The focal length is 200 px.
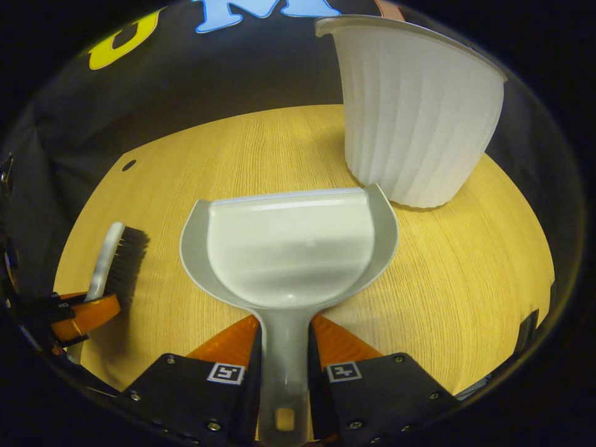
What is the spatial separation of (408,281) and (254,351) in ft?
0.52

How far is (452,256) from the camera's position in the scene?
183 mm

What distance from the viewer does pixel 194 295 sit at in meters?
0.17

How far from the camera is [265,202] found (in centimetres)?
20.4

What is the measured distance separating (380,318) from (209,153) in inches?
14.77

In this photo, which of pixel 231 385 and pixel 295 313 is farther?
pixel 295 313

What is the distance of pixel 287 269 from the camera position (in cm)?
17.2

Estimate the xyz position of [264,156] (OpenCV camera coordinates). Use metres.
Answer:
(-0.050, -0.121, 0.303)

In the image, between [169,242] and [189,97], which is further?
[189,97]

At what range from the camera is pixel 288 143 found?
32.3 centimetres

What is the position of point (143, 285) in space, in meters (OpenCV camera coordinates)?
(-0.180, 0.078, 0.178)

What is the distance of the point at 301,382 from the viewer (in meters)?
0.08

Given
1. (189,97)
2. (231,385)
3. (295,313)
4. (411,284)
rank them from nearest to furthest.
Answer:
1. (231,385)
2. (295,313)
3. (411,284)
4. (189,97)

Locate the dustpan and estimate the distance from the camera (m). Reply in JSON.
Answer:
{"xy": [287, 248], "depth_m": 0.183}

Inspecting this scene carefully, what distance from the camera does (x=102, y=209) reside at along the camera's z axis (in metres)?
0.27

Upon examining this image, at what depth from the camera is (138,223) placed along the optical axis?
23.8 cm

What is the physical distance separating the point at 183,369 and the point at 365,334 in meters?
0.14

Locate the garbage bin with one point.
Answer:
[411, 118]

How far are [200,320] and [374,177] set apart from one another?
0.24 metres
